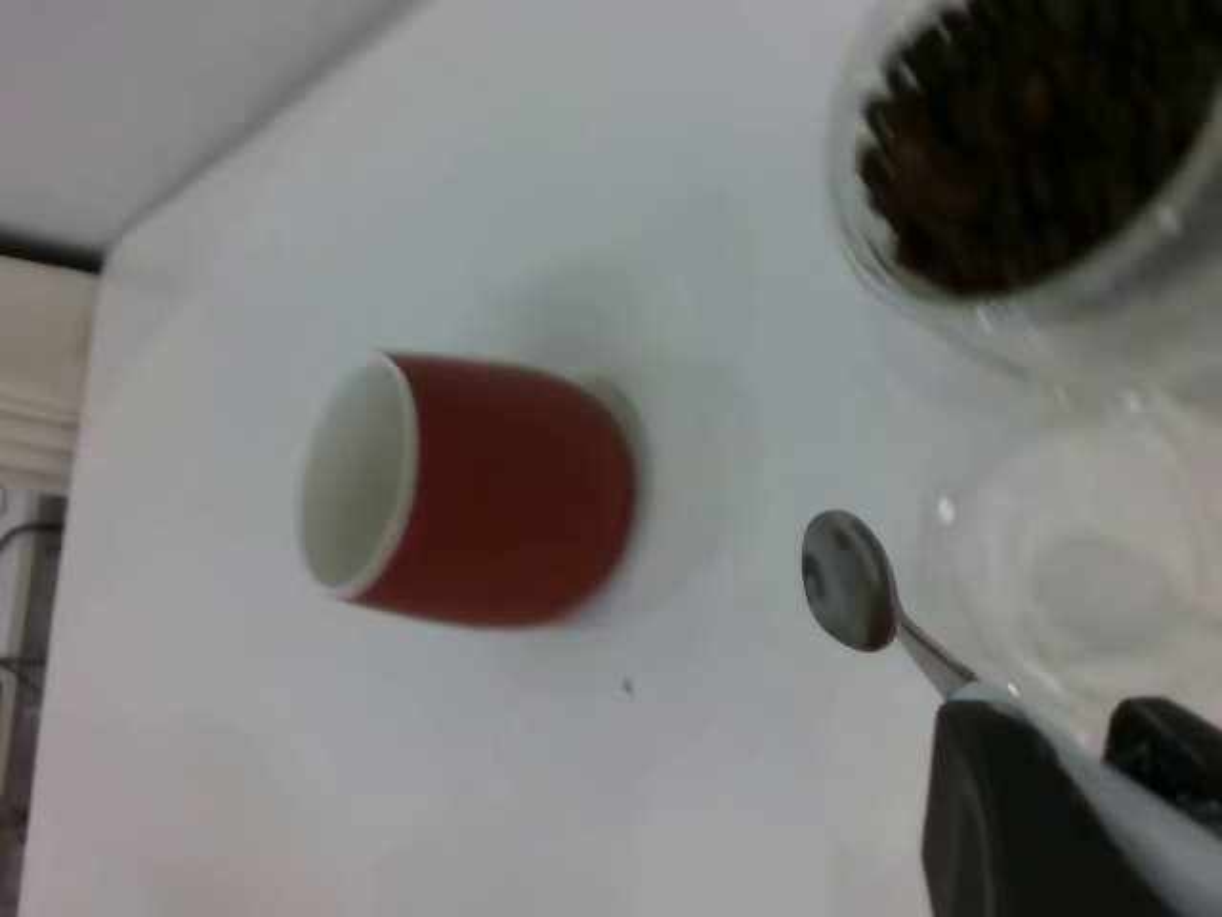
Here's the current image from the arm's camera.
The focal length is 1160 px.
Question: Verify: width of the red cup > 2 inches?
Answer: yep

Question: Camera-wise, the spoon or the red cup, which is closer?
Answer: the spoon

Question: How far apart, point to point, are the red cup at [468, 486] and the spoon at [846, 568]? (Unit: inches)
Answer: 6.3 inches

